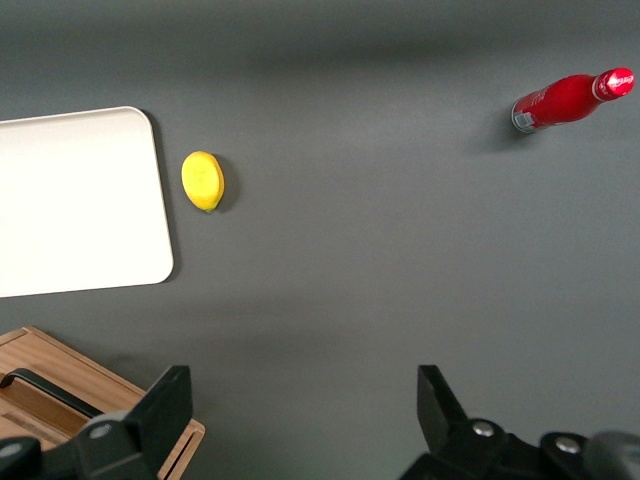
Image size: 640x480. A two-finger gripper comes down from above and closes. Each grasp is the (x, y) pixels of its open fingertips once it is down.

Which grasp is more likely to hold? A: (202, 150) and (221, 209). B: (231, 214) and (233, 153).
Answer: A

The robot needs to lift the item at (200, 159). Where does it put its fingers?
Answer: [[179, 180], [236, 177]]

